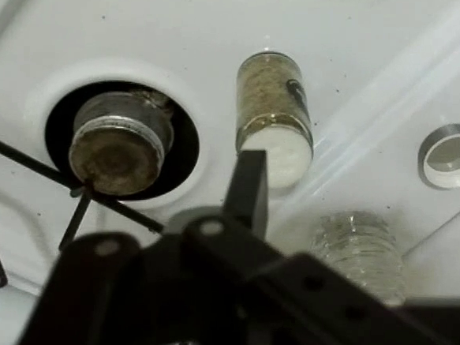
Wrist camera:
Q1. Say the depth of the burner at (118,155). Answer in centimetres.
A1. About 38.3 centimetres.

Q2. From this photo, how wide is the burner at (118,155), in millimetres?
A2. About 64 millimetres.

